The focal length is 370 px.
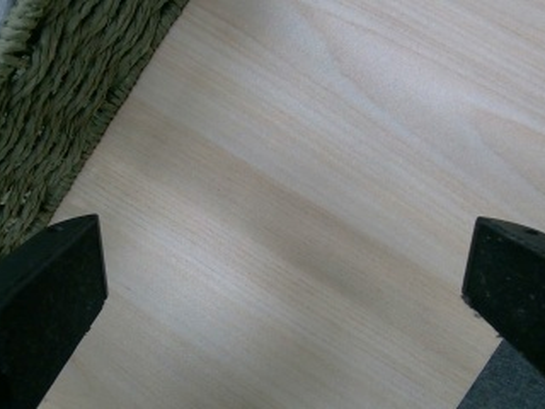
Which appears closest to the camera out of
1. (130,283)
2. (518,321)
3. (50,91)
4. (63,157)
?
(518,321)

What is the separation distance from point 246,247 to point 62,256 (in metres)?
0.098

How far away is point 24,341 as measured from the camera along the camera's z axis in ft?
0.193

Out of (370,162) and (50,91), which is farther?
(370,162)

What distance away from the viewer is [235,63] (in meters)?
0.160

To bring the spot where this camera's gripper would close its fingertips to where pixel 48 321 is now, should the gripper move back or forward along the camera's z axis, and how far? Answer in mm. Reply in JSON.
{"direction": "back", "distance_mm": 47}

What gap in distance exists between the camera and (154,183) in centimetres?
16.4

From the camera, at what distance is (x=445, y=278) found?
0.158 m

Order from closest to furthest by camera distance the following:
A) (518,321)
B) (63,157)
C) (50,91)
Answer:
1. (518,321)
2. (50,91)
3. (63,157)

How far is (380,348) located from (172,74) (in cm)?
15.0

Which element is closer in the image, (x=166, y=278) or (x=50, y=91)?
(x=50, y=91)

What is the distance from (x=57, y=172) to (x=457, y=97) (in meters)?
0.168

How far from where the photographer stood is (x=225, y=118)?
0.529 ft

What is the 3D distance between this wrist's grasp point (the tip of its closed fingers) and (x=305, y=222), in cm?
4.9

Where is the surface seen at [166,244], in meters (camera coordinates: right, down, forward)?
(-0.048, 0.018, 0.164)

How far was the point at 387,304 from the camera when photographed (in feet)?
0.523

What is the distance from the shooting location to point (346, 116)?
15.8 centimetres

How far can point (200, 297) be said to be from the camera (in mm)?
164

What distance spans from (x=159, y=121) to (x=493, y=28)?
144 millimetres

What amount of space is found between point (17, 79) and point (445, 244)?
0.538ft

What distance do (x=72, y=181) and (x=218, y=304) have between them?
87mm

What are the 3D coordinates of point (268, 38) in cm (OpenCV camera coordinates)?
(-0.2, -7.2, 15.9)

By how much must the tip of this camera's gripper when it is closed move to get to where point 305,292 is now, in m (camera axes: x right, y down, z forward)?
(0.012, 0.031, 0.049)

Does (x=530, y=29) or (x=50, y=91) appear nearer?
(x=50, y=91)

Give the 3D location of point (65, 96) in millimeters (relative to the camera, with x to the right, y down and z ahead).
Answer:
(-72, -38, 125)

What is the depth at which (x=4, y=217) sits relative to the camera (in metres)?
0.134

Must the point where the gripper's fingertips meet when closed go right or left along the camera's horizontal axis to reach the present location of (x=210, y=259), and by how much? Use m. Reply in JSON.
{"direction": "left", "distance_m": 0.030}
